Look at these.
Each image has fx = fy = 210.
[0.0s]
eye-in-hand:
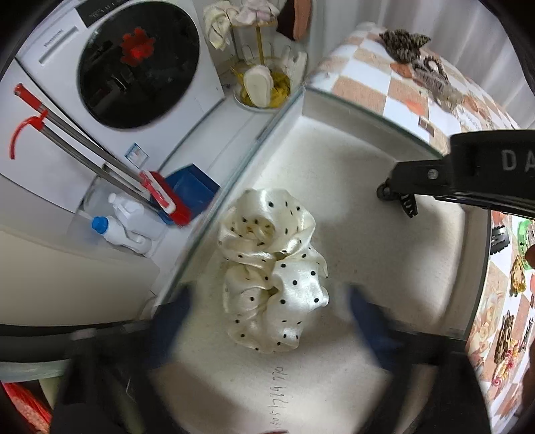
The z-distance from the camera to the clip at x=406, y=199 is 13.4cm.
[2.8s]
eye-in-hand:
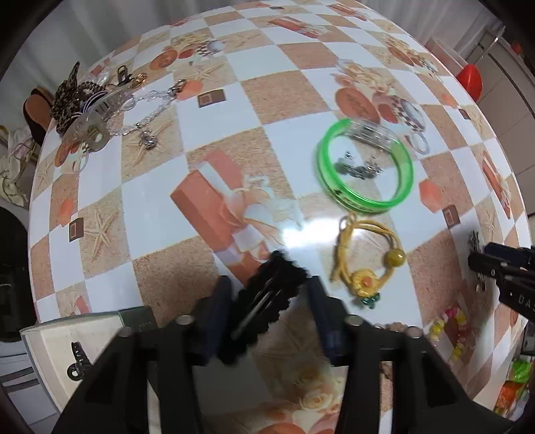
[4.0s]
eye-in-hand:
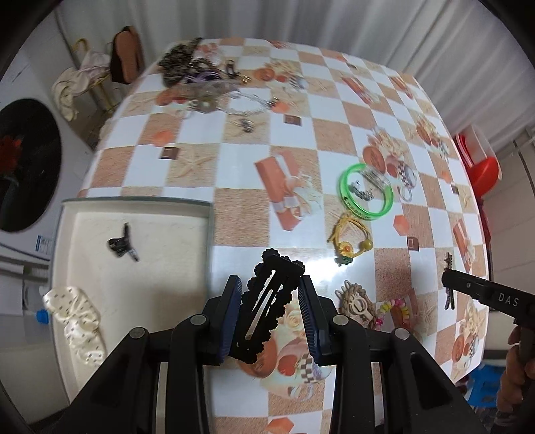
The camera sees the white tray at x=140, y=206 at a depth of 18.7cm.
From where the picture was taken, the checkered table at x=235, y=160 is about 23.9cm away.
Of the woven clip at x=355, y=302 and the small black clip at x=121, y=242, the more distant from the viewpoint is the woven clip.
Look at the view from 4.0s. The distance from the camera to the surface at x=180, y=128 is 24.5cm.
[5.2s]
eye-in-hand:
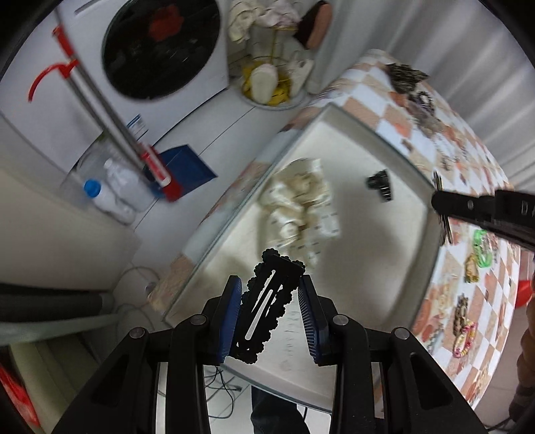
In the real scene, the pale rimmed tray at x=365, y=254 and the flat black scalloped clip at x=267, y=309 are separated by 13.8cm, point to point.
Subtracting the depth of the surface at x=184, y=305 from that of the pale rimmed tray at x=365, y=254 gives 3.1cm.
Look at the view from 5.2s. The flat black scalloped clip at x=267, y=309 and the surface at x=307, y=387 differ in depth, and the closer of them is the flat black scalloped clip at x=267, y=309.
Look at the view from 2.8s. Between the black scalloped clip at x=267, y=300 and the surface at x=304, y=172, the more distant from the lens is the surface at x=304, y=172.
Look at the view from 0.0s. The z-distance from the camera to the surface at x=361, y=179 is 15.4cm.
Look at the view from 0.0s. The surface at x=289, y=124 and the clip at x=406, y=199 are 11.4cm apart.
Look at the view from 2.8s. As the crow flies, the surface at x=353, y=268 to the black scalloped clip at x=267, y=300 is 6.1cm.
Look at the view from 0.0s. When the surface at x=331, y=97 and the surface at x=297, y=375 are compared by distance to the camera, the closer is the surface at x=297, y=375.
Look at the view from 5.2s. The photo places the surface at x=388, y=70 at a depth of 31.5cm.
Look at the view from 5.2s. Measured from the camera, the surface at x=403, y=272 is 20.5cm away.
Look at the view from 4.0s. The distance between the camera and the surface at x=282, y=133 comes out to 26.0cm.
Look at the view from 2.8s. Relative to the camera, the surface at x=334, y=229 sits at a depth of 13.3cm.
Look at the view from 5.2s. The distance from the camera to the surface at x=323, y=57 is 71.5cm.
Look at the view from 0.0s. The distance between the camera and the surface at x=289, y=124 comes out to 16.0cm.
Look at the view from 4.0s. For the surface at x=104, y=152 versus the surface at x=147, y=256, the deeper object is the surface at x=104, y=152.
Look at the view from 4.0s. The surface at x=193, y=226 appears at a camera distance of 20.7cm.
